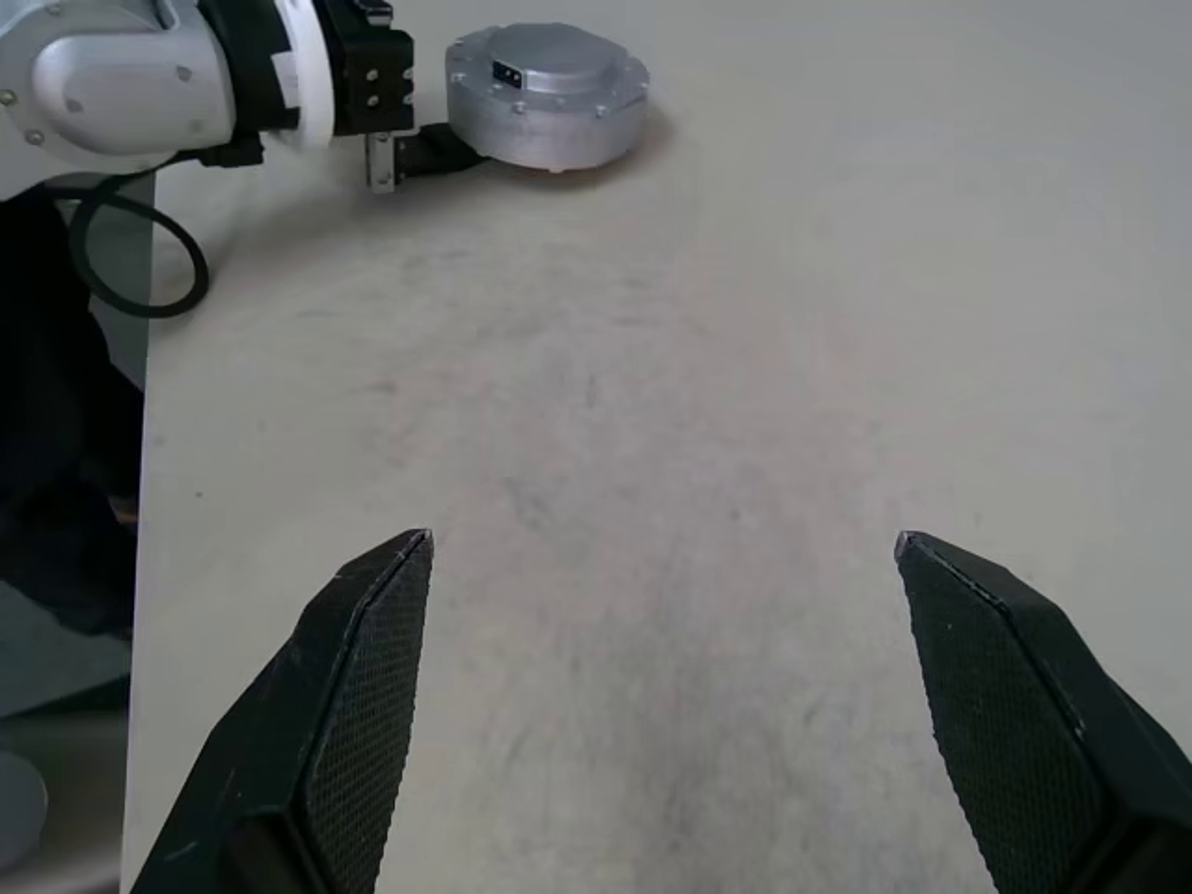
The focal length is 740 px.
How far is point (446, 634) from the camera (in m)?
0.204
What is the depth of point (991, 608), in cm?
8.0
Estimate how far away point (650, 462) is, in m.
0.237
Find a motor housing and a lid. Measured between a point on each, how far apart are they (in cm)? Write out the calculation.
Motor housing: pixel (557, 133), depth ≈ 32.2 cm
Lid: pixel (550, 66), depth ≈ 31.7 cm
Gap in the image plane ≈ 2.7 cm
Depth gap = 32.2 - 31.7 = 0.5 cm
Distance = √(gap in the image plane² + depth gap²) = √(2.7² + 0.5²) = 2.7 cm
